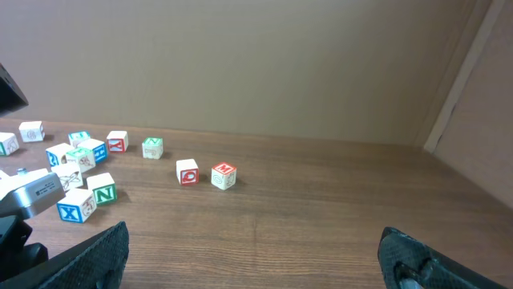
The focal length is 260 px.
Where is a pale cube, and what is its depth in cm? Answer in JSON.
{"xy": [30, 128], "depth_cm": 48.4}
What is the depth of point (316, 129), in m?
0.65
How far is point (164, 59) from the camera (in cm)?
55.0
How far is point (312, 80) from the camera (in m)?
0.60
